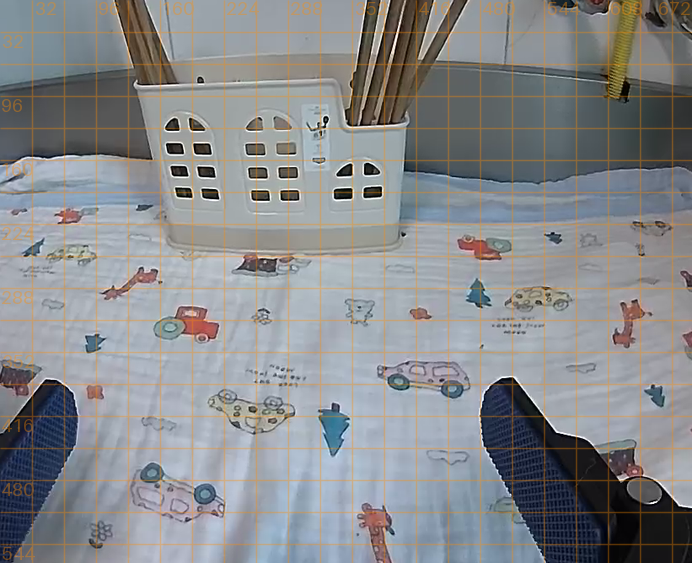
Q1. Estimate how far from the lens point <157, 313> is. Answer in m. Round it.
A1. 0.35 m

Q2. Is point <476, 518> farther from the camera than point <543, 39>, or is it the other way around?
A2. Point <543, 39>

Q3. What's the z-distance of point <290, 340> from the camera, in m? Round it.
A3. 0.33 m

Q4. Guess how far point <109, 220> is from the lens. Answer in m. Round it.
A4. 0.44 m

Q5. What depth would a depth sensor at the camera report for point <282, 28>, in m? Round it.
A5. 0.45 m

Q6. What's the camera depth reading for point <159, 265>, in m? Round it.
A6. 0.40 m

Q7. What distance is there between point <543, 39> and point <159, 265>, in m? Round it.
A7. 0.42 m

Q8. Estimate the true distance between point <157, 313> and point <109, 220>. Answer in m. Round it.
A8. 0.15 m

